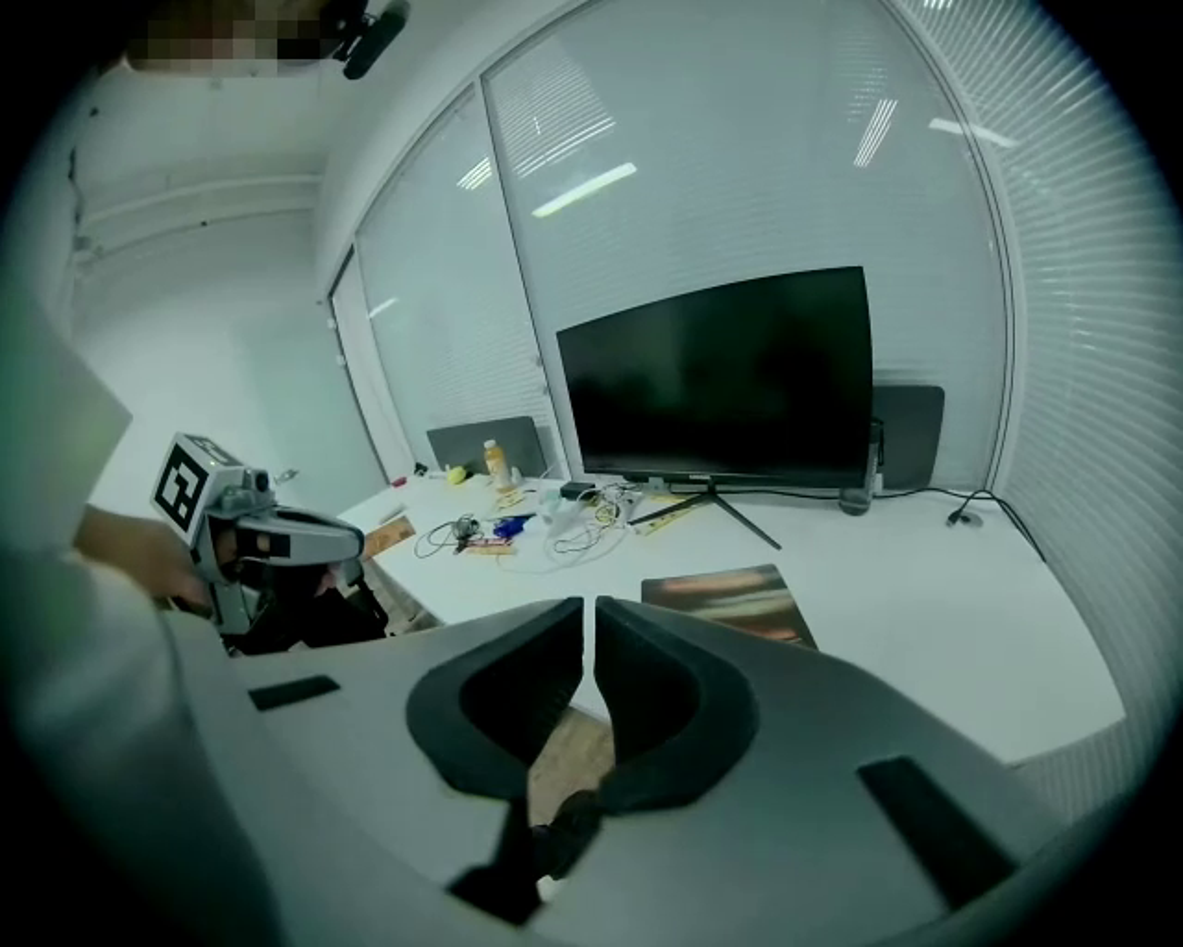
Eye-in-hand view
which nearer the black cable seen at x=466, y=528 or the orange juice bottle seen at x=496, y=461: The black cable
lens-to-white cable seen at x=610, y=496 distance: 29.5 in
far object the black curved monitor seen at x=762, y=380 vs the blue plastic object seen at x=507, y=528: The blue plastic object
